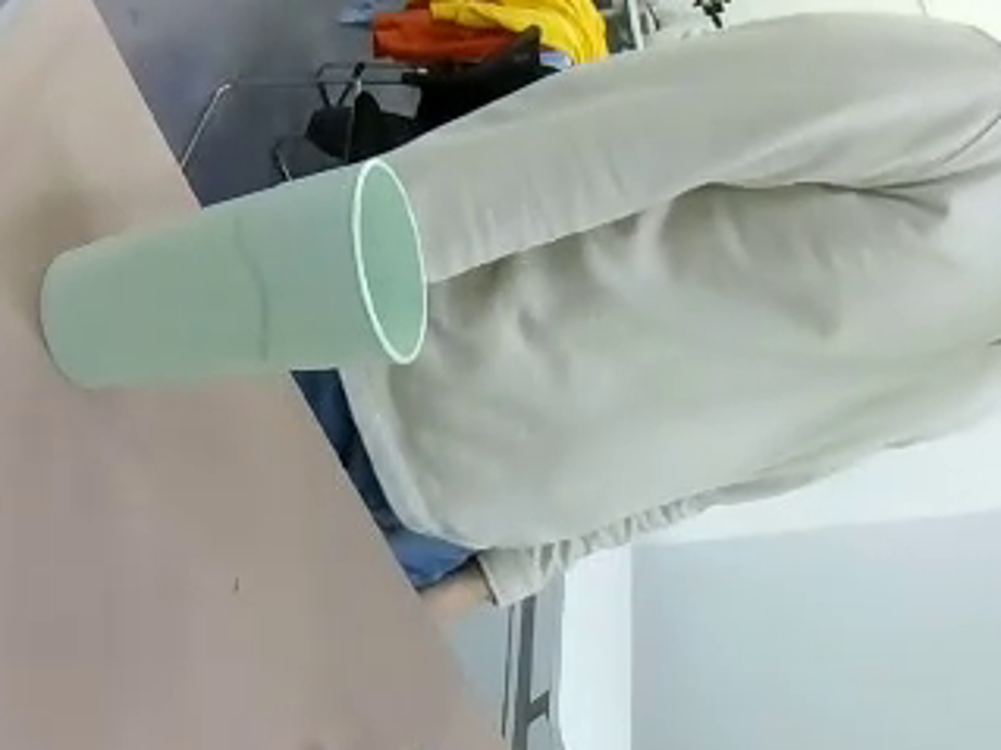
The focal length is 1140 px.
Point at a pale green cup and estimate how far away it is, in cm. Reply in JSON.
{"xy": [230, 283], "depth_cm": 44.2}
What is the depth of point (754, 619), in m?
3.074
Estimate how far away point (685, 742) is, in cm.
359.4
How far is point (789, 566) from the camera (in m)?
2.879
